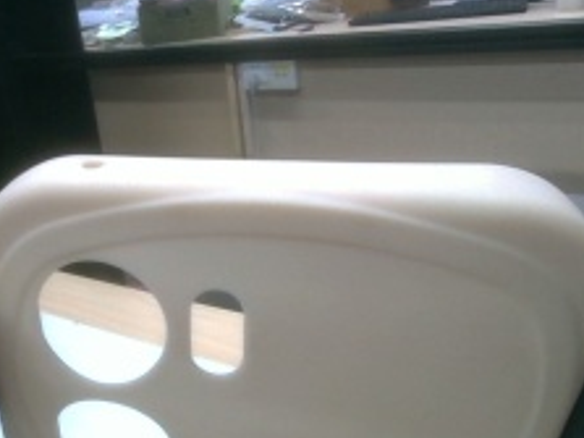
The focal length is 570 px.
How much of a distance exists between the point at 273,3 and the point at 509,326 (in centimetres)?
194.0

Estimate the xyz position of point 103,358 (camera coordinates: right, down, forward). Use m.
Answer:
(-0.164, 0.121, 0.474)

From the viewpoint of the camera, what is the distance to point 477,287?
7.2 centimetres

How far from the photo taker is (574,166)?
1.543 m

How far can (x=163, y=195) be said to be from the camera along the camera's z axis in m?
0.069

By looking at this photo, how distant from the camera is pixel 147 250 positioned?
70 mm

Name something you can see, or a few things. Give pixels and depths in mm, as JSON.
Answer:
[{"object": "case", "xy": [373, 310], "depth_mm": 73}]

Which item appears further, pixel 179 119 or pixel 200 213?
pixel 179 119

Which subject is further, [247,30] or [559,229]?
[247,30]

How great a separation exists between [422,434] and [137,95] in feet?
6.568

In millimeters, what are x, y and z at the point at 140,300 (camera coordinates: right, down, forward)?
(-164, 87, 593)

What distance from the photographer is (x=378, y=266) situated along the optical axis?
0.071 metres

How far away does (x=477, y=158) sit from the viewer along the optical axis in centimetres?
161.7

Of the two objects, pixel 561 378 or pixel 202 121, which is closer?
pixel 561 378

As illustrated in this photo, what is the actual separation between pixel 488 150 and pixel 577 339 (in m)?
1.606

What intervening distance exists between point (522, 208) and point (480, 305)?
0.012 meters

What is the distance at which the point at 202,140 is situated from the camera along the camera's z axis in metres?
1.920

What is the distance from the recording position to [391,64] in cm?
159.0
